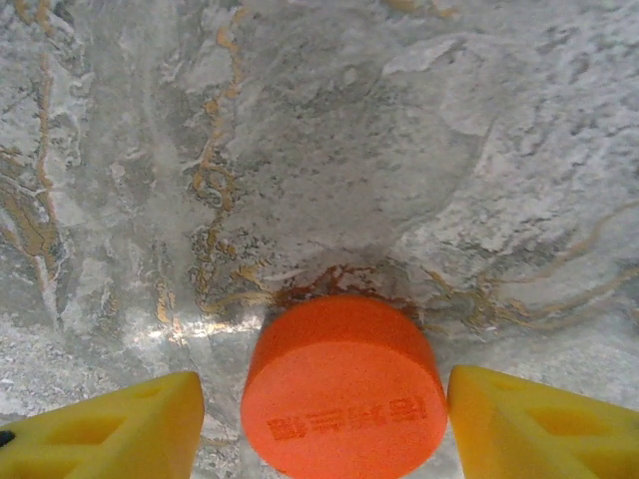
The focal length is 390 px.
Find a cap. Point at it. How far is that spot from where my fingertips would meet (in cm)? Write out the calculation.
Where the fingertips would meet: pixel (325, 387), depth ≈ 9.3 cm
Cap: pixel (344, 399), depth ≈ 8.9 cm
Forward = object depth - fingertip depth = 8.9 - 9.3 = -0.4 cm
Right of the fingertips ≈ 0.4 cm
Down from the fingertips ≈ 0.1 cm
Straight-line distance = √(forward² + right² + down²) = √((-0.4)² + 0.4² + 0.1²) = 0.6 cm
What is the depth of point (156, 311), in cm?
10.5
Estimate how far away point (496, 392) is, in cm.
7.5
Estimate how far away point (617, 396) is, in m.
0.111
